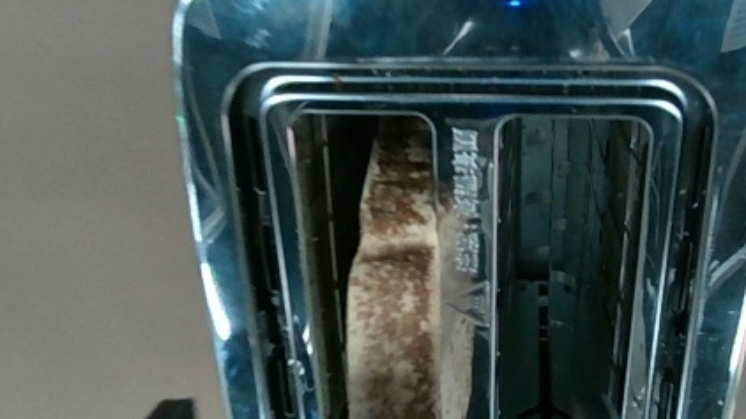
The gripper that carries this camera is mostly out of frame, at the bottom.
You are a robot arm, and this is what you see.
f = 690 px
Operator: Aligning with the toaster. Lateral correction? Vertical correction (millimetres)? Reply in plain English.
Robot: Lining up the fingers on the toaster means moving them 40 mm right and 94 mm up.
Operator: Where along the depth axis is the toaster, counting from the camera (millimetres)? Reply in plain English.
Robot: Seen from the camera, the toaster lies at a depth of 153 mm.
